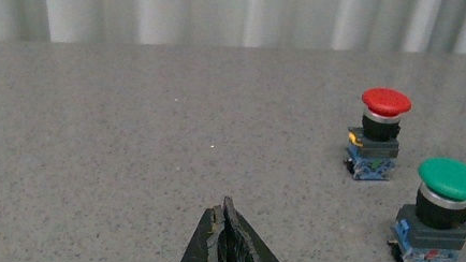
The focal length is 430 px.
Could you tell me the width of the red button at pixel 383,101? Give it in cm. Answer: 3.6 cm or so.
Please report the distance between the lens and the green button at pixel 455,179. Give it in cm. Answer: That's 25.6 cm.
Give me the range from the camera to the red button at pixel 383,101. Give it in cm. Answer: The depth is 34.5 cm.
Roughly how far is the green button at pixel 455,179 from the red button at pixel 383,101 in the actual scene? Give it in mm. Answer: Close to 103 mm.
